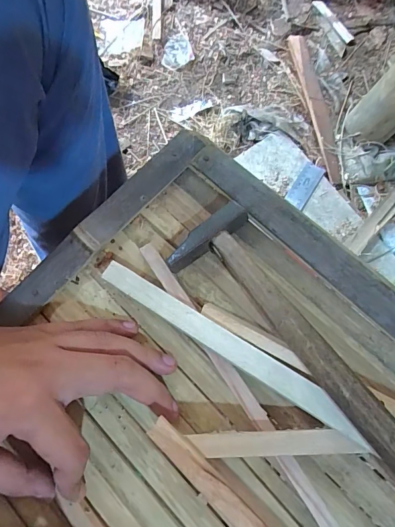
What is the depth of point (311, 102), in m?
0.719
